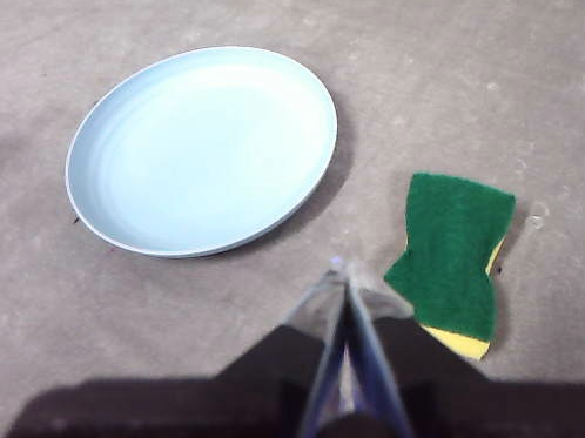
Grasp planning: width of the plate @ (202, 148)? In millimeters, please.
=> 198
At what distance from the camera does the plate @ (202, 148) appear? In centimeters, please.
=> 41.4
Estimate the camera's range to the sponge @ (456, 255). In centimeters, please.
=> 30.7
